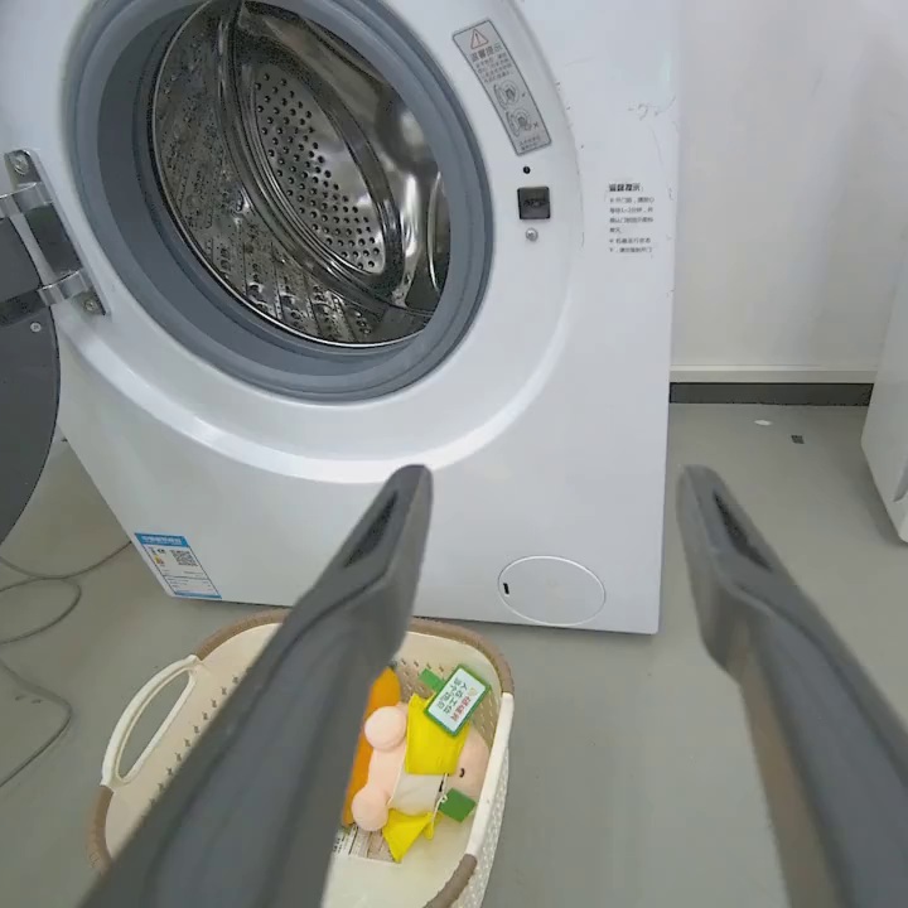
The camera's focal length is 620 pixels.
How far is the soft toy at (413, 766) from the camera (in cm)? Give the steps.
True size ~ 10.5 cm
Opposite edges: (357, 823), (448, 732)
Size in pixels = sqrt((448 - 357)**2 + (823 - 732)**2) = 129 px
Distance = focal length * true size / size in pixels = 620 * 10.5 / 129 = 50.5 cm
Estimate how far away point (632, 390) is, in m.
0.493
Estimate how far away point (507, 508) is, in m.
0.594
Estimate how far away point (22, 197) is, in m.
0.483
